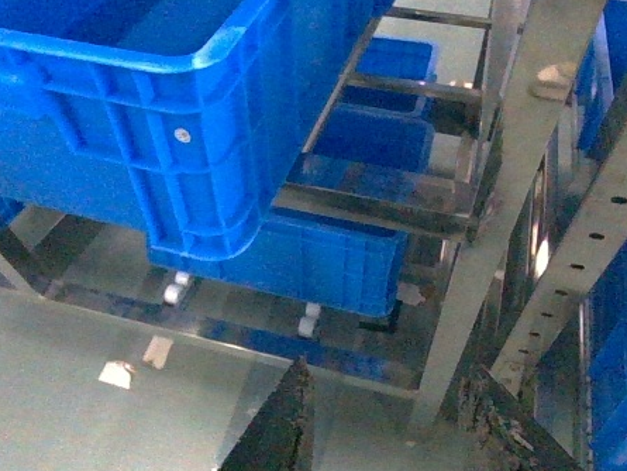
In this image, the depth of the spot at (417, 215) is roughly 48.5 centimetres.
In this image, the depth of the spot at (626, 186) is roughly 42.9 centimetres.
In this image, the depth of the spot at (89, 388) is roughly 108.4 centimetres.
